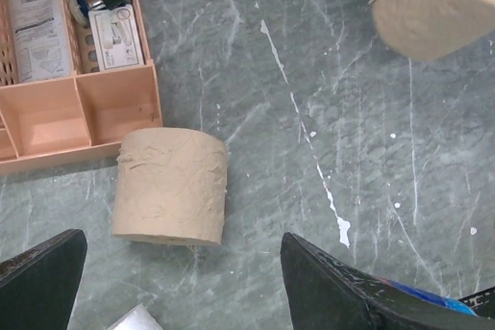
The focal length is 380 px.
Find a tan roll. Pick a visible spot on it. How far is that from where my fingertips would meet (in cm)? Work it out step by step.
Where the fingertips would meet: at (200, 241), depth ~ 14.9 cm
Tan roll: at (171, 182), depth ~ 35.5 cm
Ahead = object depth - fingertip depth = 35.5 - 14.9 = 20.6 cm
Right of the fingertips ~ -2.5 cm
Down from the fingertips ~ -3.0 cm
Total distance = sqrt(ahead**2 + right**2 + down**2) = sqrt(20.6**2 + (-2.5)**2 + (-3.0)**2) = 21.0 cm
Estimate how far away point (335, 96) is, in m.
0.51
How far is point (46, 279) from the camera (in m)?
0.11
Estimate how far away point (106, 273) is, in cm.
43.5
